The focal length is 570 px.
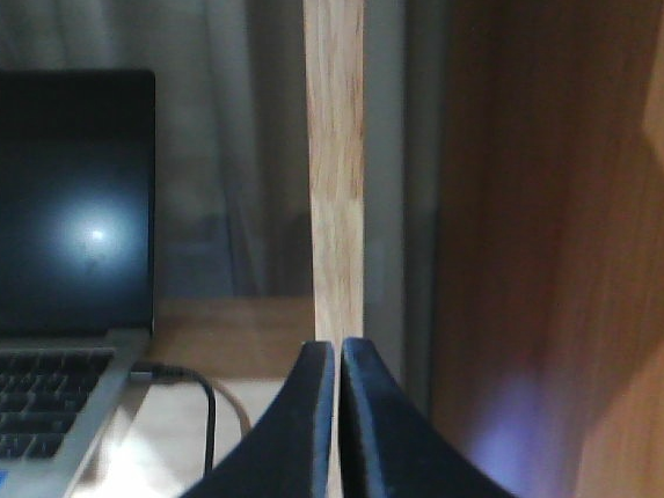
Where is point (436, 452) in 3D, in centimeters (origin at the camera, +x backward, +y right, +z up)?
(-7.8, 1.4, -2.7)

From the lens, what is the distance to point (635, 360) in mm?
326

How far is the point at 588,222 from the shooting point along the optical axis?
1.183 ft

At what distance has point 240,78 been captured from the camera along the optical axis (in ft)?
1.821

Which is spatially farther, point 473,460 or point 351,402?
point 473,460

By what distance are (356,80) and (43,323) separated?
0.397 meters

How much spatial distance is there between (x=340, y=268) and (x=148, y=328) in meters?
0.315

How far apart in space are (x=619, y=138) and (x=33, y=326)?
0.451 metres

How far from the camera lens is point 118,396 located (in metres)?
0.399

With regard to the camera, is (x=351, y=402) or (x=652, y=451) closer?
(x=351, y=402)

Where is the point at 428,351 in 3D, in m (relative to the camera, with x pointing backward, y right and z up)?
(-0.802, 0.133, -0.142)

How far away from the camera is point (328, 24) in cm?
18.0

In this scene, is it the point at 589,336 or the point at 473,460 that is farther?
the point at 473,460

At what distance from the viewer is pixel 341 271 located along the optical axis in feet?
0.694

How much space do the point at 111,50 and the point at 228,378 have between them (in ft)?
1.049

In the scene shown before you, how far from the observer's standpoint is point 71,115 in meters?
0.487

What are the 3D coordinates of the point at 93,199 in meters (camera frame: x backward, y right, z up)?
(-0.486, -0.200, 0.041)

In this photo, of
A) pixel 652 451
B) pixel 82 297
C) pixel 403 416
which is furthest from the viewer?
pixel 82 297

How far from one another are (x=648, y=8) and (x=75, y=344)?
1.427 ft

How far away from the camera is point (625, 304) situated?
1.086 ft

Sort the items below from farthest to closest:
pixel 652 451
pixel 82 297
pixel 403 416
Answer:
pixel 82 297
pixel 652 451
pixel 403 416

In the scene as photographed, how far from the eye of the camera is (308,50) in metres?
0.183

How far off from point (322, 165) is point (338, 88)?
0.083ft
